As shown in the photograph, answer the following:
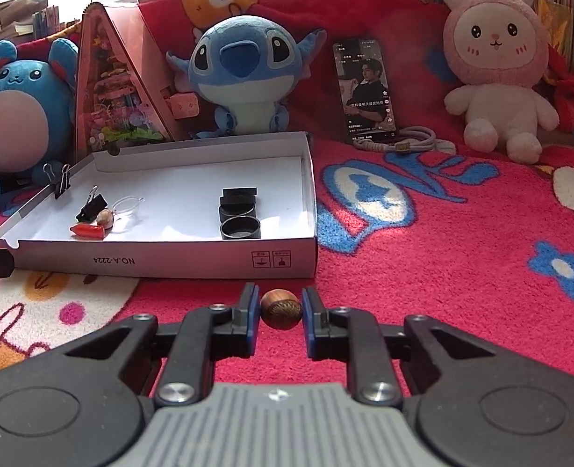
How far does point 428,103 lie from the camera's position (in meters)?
0.480

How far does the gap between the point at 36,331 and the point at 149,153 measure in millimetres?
292

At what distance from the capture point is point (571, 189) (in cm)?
30.2

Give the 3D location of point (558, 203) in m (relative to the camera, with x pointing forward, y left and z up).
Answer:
(0.294, -0.296, 0.026)

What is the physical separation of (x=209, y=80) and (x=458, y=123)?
14.23 inches

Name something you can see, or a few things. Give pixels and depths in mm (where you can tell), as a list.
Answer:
- brown wooden bead (282,308): 121 mm
- coiled cable (405,144)
- red cartoon blanket (471,261): 246 mm
- phone (366,91): 470 mm

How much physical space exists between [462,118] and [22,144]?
65.8cm

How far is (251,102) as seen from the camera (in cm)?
41.7

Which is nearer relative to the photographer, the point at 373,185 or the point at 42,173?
the point at 373,185

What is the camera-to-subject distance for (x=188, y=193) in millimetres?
367

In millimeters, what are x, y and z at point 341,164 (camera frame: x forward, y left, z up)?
(409, -65, 81)

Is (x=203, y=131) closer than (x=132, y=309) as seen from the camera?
No

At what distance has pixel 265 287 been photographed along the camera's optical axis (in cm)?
24.3

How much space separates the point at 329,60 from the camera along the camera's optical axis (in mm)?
475

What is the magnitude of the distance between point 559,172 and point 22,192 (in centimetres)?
75.3

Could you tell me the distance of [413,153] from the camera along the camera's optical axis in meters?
0.417

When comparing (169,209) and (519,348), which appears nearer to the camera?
(519,348)

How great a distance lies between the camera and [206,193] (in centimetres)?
36.7
